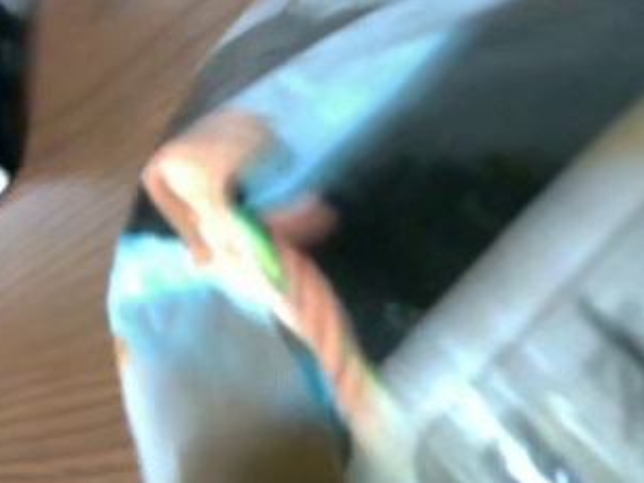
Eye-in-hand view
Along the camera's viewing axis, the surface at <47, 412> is 10 inches out.
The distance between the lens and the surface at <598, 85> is 3 inches.
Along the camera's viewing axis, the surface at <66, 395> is 9 inches out.
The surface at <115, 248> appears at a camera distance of 9 inches.
